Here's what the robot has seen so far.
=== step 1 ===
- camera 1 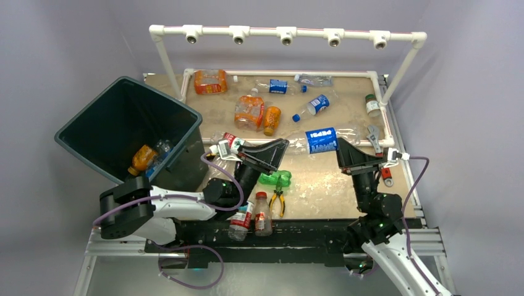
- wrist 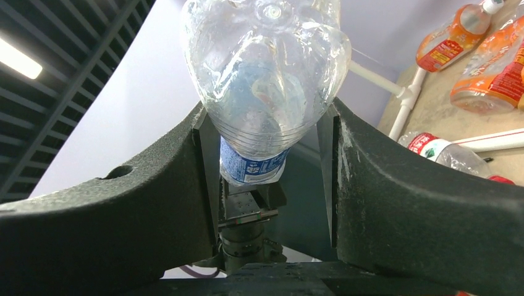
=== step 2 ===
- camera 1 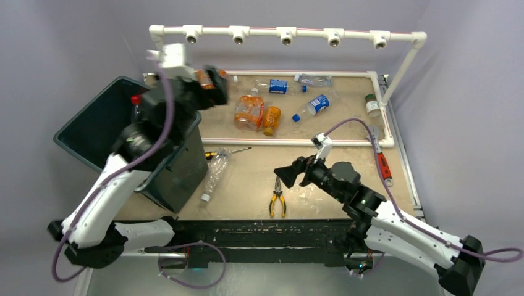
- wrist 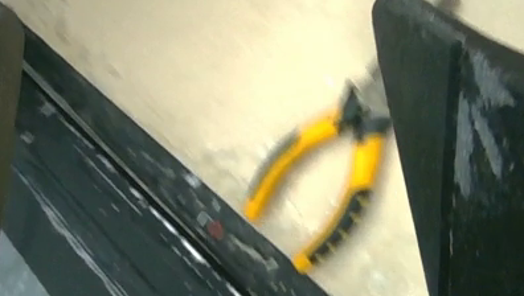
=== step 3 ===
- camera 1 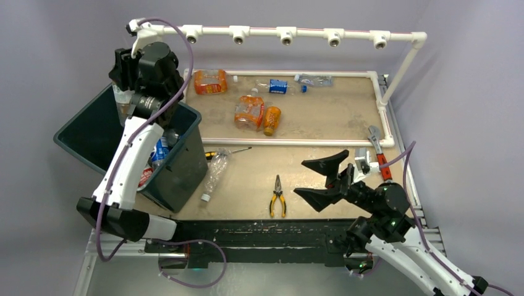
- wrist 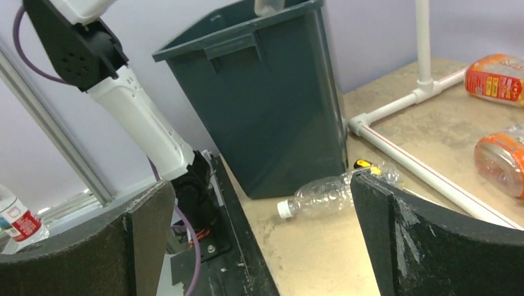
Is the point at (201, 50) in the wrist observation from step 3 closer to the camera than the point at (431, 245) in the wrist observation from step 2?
No
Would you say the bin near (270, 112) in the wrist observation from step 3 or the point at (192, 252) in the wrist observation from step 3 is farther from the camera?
point at (192, 252) in the wrist observation from step 3
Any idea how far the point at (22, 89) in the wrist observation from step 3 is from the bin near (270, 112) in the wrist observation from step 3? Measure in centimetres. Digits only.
58.0
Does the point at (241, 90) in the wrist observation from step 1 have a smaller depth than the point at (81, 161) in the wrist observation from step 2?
Yes
